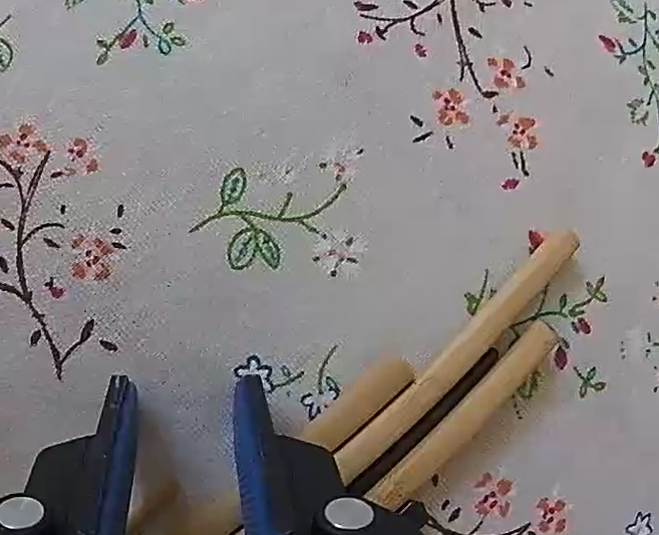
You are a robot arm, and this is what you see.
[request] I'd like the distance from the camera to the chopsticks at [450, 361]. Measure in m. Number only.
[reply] 0.130
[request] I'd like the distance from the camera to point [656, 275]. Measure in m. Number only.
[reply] 0.154
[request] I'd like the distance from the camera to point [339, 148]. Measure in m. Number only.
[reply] 0.140
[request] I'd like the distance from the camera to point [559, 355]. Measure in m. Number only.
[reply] 0.144
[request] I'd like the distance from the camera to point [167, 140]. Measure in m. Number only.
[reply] 0.133
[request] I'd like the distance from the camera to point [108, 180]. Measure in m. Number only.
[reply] 0.129
